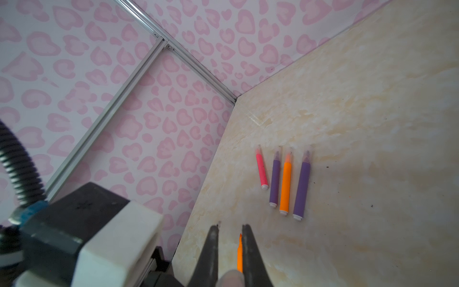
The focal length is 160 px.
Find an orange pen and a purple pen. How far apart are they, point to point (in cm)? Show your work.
Orange pen: pixel (287, 164), depth: about 33.6 cm
Purple pen: pixel (300, 200), depth: about 27.7 cm
Gap in the image plane: about 5.1 cm
Depth gap = 33.6 - 27.7 = 5.9 cm
Distance = sqrt(gap in the image plane^2 + depth gap^2) = sqrt(5.1^2 + 5.9^2) = 7.8 cm
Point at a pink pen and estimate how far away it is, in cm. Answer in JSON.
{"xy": [263, 180], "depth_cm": 36.6}
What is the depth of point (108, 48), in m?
0.582
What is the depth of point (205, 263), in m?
0.067
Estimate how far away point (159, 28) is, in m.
0.661
